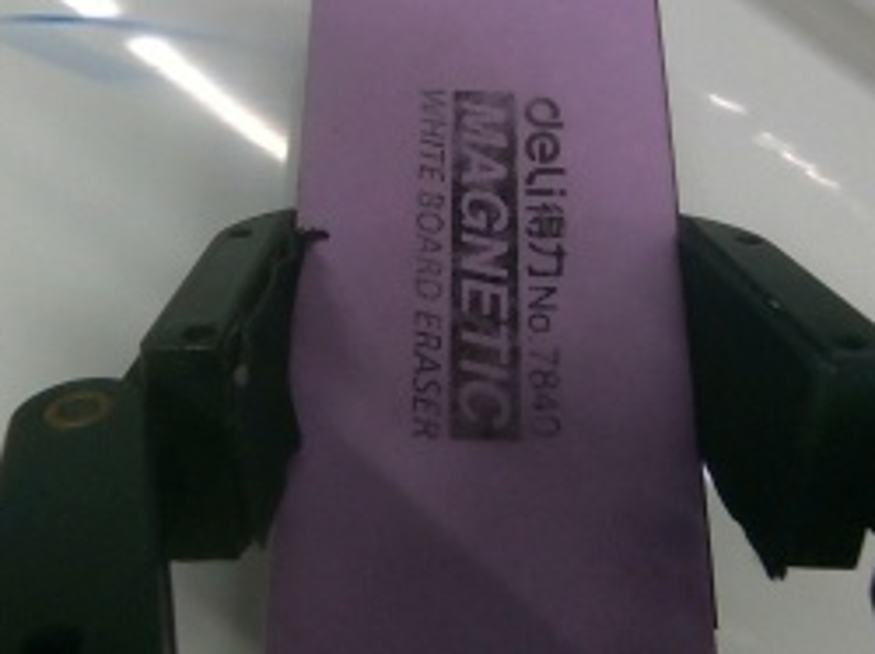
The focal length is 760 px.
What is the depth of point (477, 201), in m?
0.09
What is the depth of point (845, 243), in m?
0.15
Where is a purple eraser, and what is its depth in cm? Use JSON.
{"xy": [495, 526], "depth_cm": 7.9}
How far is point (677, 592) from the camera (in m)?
0.08
